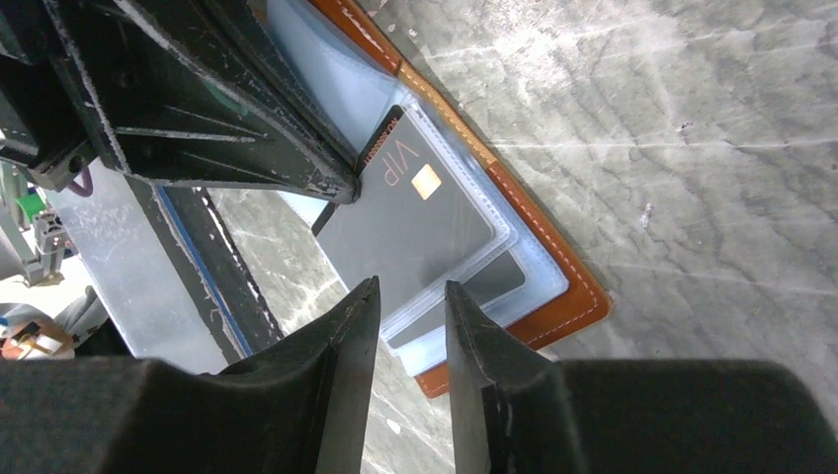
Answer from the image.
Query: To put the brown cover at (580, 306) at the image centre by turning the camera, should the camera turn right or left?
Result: right
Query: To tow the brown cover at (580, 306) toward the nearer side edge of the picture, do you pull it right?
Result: yes
